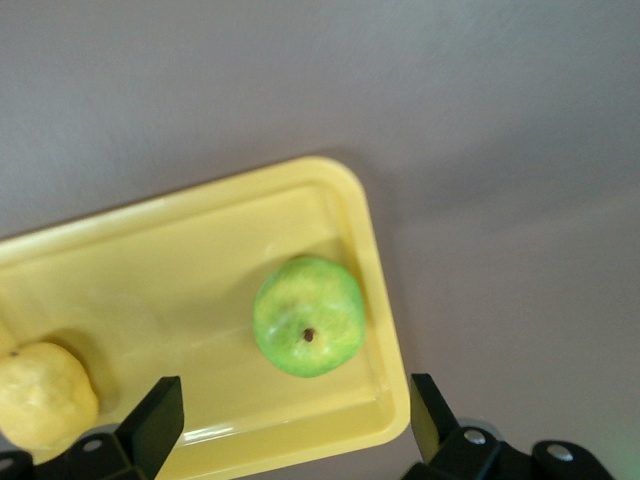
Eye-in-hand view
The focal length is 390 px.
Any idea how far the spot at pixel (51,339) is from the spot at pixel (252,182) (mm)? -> 224 mm
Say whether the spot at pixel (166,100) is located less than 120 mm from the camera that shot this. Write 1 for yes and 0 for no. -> 0
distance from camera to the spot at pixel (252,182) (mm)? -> 257 mm
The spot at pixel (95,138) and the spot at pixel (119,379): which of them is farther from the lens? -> The spot at pixel (119,379)
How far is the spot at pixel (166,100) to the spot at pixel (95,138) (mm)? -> 58 mm
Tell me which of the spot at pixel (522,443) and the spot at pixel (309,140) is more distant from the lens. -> The spot at pixel (522,443)
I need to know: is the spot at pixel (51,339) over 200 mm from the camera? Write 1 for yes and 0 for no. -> 1
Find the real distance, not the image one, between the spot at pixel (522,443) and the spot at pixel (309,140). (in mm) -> 372 mm
